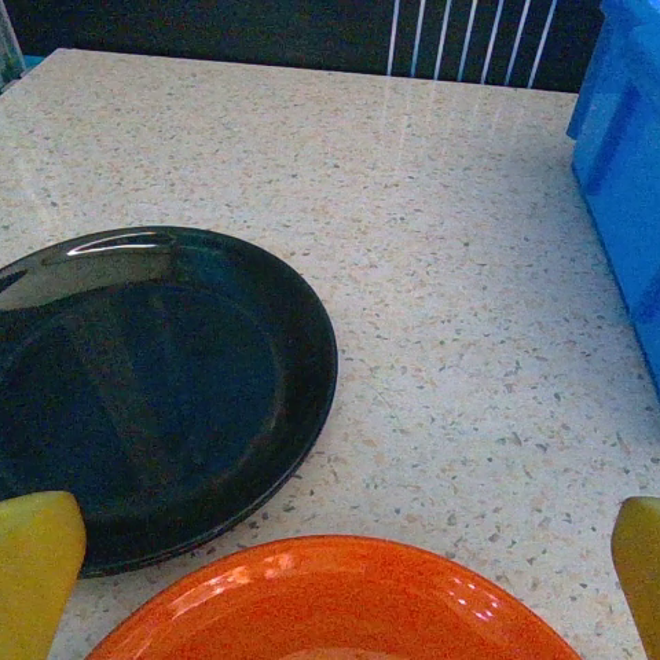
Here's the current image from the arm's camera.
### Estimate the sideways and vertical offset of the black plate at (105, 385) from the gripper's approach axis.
0.090 m to the left, 0.037 m down

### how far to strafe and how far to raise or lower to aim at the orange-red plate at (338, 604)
0.002 m to the left, 0.057 m down

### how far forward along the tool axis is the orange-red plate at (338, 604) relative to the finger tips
Around 0.026 m

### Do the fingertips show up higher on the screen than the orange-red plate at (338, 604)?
Yes

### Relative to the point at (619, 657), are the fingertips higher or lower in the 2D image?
Higher

